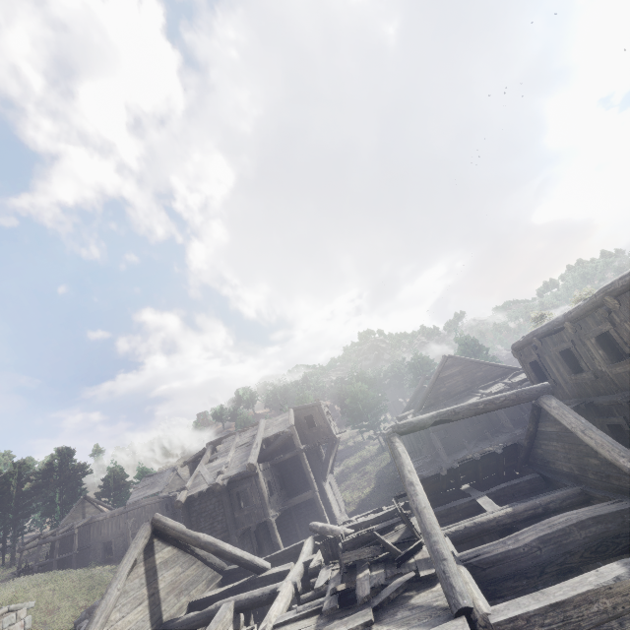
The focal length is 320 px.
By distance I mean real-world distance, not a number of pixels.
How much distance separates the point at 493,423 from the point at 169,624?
20817mm

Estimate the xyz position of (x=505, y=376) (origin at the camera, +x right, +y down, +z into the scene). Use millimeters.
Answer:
(14125, 4562, 23359)

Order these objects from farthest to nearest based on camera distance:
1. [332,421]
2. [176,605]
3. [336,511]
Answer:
1. [332,421]
2. [336,511]
3. [176,605]

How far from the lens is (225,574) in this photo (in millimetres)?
13891

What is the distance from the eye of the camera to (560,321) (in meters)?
11.3

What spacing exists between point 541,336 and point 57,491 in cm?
7361

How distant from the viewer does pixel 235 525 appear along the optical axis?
18.6 meters

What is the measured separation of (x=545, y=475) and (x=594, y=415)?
10.1ft

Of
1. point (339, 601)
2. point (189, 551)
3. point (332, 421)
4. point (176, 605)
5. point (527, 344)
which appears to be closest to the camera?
point (339, 601)

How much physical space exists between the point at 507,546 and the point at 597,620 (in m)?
2.43

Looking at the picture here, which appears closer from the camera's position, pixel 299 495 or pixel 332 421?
pixel 299 495

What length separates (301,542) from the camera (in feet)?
44.9

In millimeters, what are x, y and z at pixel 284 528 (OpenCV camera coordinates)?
(-2122, 15064, 22266)

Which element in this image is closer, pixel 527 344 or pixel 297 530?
pixel 527 344

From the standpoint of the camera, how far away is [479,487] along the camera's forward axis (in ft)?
43.1

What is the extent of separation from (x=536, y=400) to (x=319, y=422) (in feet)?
56.0

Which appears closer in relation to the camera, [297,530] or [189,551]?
[189,551]

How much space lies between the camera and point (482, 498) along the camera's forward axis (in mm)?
10688

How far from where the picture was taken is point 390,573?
7.76m

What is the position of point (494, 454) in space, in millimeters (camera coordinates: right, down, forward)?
(6911, 5358, 12117)

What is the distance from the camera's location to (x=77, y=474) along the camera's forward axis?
57.2 meters

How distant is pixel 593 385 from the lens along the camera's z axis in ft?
36.2

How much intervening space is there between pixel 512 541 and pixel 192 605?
37.2ft
